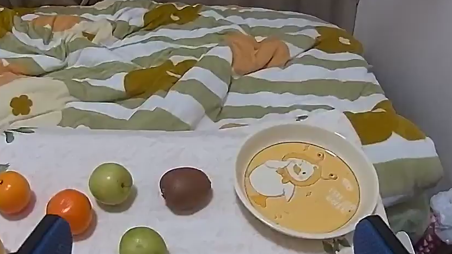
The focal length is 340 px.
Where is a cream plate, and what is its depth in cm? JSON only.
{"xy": [269, 137], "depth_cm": 48.8}
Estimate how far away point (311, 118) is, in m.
0.550
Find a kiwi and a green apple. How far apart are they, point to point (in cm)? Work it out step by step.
Kiwi: at (187, 191), depth: about 39.7 cm
Green apple: at (108, 181), depth: about 38.8 cm
Offset across the image: about 9.6 cm
Depth offset = 39.7 - 38.8 = 0.9 cm
Distance = sqrt(offset across the image^2 + depth offset^2) = sqrt(9.6^2 + 0.9^2) = 9.6 cm
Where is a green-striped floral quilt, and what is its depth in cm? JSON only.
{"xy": [129, 61], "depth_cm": 101.1}
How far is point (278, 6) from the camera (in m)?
1.534
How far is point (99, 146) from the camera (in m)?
0.494
